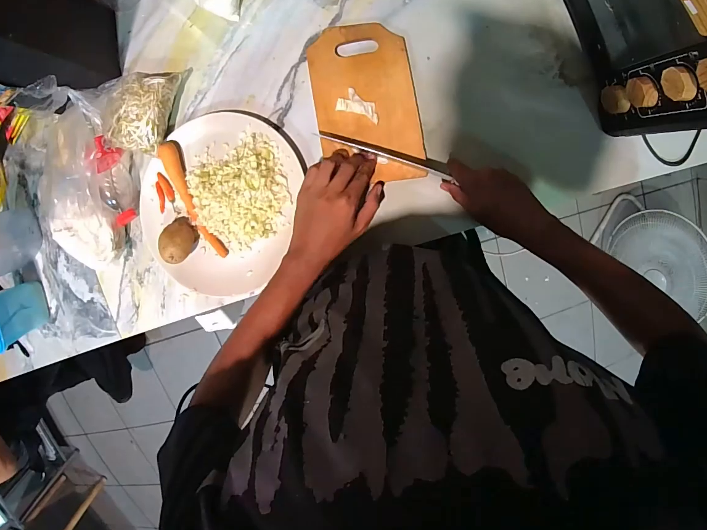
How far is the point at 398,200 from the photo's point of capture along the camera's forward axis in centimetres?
51.2

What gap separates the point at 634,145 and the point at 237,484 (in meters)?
0.709

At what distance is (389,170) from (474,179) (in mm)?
118

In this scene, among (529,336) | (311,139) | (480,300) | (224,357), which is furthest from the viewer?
(311,139)

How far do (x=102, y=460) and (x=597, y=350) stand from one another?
2.851m

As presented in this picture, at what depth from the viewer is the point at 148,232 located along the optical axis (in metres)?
0.519

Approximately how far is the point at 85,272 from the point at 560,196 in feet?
2.625

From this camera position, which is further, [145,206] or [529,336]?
[145,206]

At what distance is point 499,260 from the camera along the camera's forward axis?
146.0cm

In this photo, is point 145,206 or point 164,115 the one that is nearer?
point 164,115

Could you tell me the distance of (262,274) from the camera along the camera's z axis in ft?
1.727

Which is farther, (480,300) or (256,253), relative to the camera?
(256,253)

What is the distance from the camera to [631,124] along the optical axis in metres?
0.410

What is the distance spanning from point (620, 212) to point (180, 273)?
66.41 inches

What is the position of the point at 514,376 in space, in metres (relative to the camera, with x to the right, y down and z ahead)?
(0.101, 0.071, 0.217)

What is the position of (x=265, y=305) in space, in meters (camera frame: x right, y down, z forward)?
(-0.108, 0.049, 0.456)

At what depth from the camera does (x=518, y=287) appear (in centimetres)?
147.5

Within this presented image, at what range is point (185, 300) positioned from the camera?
21.57 inches

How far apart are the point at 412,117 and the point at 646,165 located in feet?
1.402

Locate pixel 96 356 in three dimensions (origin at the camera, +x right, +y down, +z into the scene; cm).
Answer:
(-99.0, 33.6, 117.7)

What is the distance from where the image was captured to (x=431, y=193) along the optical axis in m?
0.503

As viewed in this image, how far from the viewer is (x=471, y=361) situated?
0.794 ft

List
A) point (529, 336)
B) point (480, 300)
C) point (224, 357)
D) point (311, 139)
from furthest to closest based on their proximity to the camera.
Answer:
point (311, 139) > point (224, 357) > point (480, 300) > point (529, 336)
